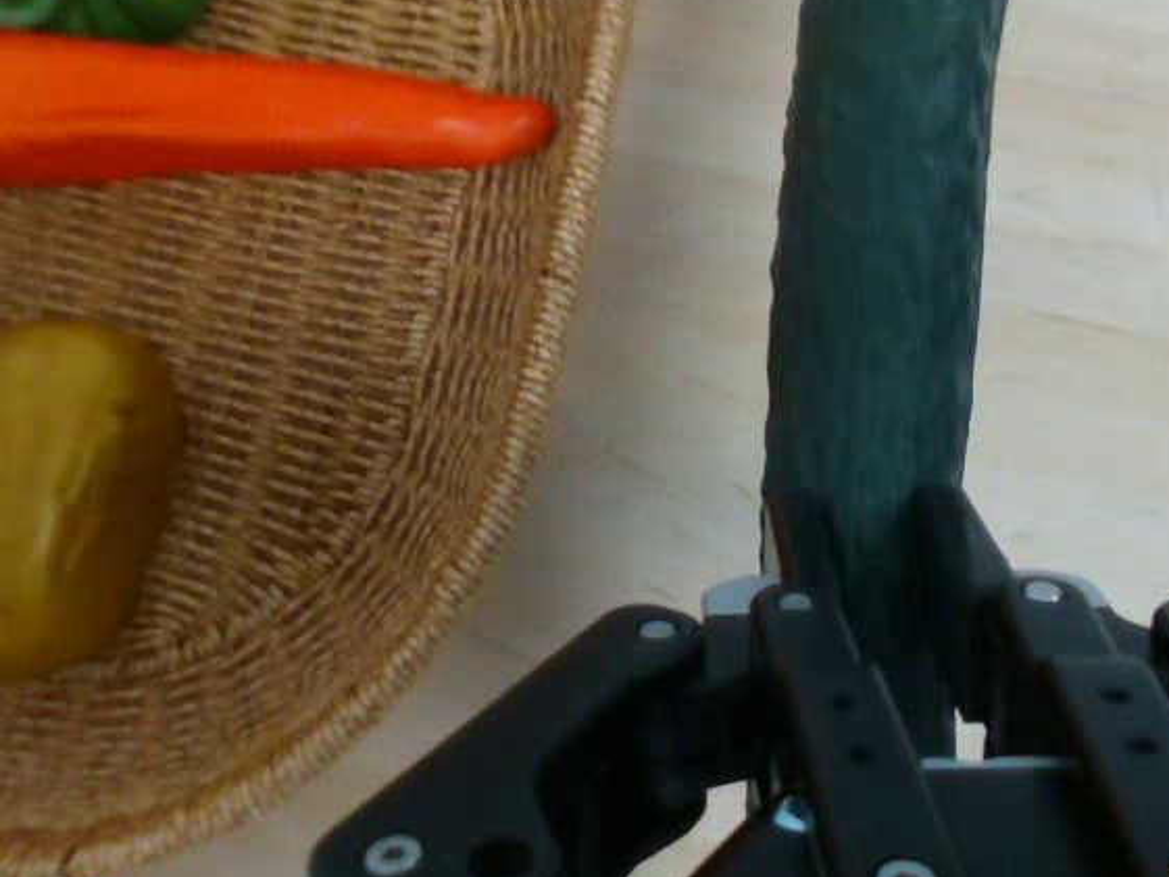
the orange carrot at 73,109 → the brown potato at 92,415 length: 8.9 centimeters.
